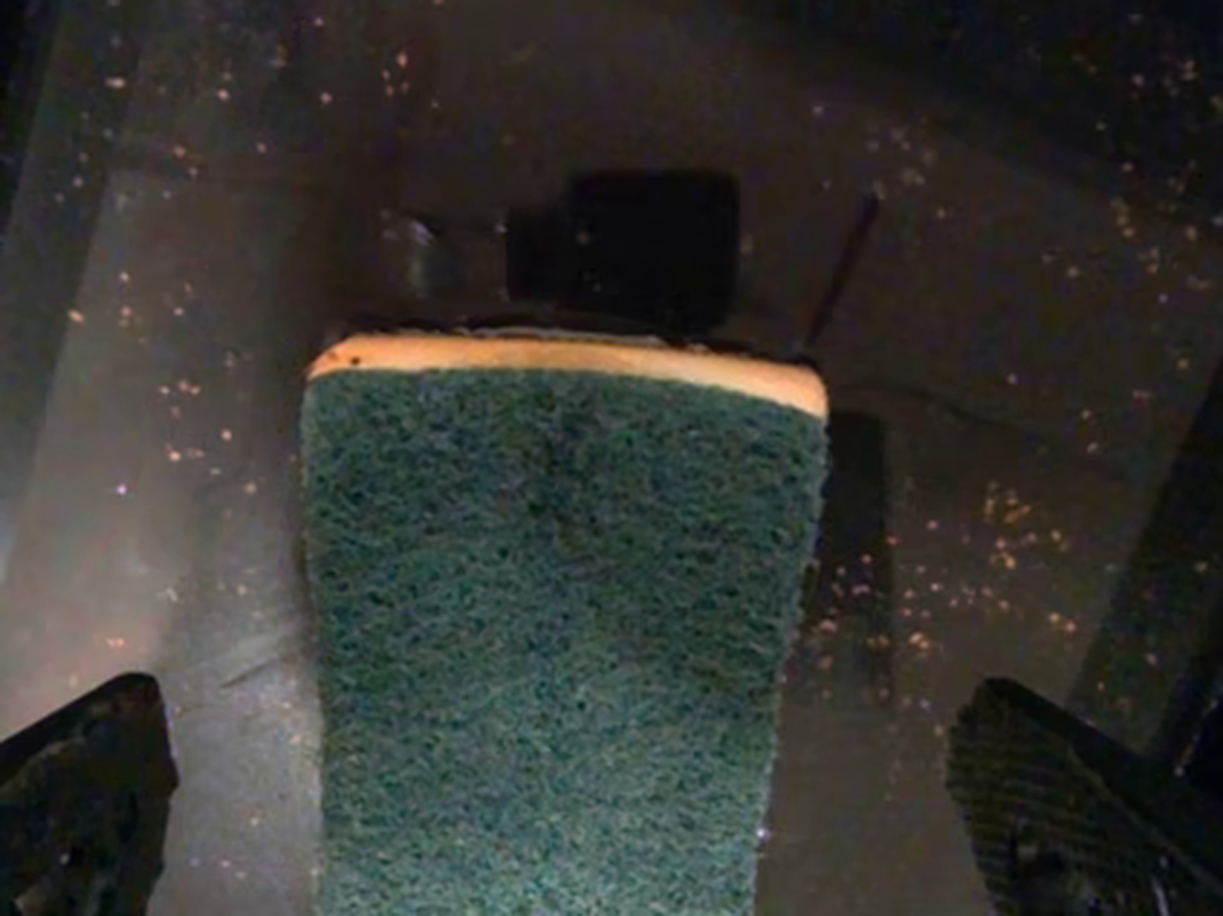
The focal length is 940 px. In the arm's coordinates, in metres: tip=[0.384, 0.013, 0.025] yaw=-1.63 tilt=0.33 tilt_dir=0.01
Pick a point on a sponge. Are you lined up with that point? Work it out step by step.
Sponge: at (565, 510)
Spot straight below the gripper: (555, 678)
Gap right in the picture ≈ 0.002 m
Gap up in the picture ≈ 0.019 m
Picture right, in the arm's axes = (cos(yaw), sin(yaw)) = (cos(-1.63), sin(-1.63)) = (-0.059, -0.998)
Picture up, in the arm's axes = (-sin(yaw), cos(yaw)) = (0.998, -0.059)
Move = gap right × picture right + gap up × picture up = 0.002 × (-0.059, -0.998) + 0.019 × (0.998, -0.059) = (0.019, -0.003) m
Goal = tip + move = (0.384, 0.013) + (0.019, -0.003) = (0.403, 0.010) m
Length of the move = √(0.019² + (-0.003)²) = 0.019 m
Lined up (within 0.02 m)? 0.019 < 0.02, so yes
